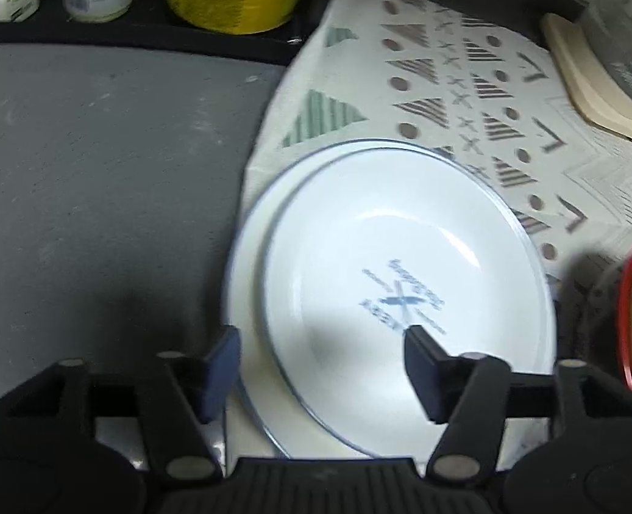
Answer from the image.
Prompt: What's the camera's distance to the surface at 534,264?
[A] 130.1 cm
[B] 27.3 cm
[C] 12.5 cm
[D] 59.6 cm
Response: B

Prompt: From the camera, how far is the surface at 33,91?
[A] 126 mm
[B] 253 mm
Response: B

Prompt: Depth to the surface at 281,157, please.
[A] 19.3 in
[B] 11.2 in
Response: B

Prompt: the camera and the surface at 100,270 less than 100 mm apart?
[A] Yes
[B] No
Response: B

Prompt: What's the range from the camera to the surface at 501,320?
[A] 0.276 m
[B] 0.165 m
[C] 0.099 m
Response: A

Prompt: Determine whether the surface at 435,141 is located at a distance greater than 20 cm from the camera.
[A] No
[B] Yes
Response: B

